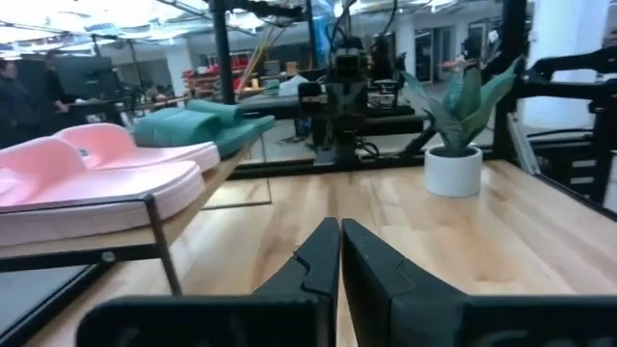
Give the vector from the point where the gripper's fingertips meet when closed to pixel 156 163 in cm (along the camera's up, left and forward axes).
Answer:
(3.1, 15.5, 18.2)

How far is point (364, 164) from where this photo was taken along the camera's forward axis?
0.58 metres

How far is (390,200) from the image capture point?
456 mm

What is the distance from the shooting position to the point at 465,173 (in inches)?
18.17

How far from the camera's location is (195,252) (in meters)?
0.39

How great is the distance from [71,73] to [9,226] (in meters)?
3.66

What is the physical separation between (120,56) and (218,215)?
143.94 inches

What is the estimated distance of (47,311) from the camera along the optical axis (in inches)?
12.80

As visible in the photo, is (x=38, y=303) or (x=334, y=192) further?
(x=334, y=192)

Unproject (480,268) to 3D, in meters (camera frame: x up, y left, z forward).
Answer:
(-0.092, -0.169, 0.310)

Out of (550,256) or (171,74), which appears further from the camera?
(171,74)

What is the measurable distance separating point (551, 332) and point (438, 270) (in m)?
0.30

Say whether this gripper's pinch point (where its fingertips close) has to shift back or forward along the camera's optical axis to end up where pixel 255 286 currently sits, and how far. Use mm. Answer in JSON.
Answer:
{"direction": "forward", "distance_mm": 215}

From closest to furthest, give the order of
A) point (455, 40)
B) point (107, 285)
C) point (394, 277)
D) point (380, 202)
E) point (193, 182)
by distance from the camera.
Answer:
point (394, 277) < point (193, 182) < point (107, 285) < point (380, 202) < point (455, 40)

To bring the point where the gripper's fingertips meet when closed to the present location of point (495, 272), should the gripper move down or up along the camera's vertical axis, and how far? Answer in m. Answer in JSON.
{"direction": "down", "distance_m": 0.075}

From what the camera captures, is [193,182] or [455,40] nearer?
[193,182]

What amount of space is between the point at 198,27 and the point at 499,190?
3451 millimetres

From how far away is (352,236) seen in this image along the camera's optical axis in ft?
0.29

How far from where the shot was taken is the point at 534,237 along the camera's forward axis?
13.40 inches

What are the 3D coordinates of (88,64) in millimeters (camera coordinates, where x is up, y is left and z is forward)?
(1137, 2260, 3126)

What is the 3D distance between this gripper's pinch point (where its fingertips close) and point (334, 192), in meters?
0.39

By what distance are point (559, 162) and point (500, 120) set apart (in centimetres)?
16.5

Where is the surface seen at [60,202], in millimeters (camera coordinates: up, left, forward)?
(-19, 177, 217)

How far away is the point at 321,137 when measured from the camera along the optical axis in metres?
0.72

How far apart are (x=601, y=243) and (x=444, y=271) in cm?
16.9

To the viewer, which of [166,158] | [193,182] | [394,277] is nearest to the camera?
[394,277]

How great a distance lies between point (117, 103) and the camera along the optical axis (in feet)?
10.73
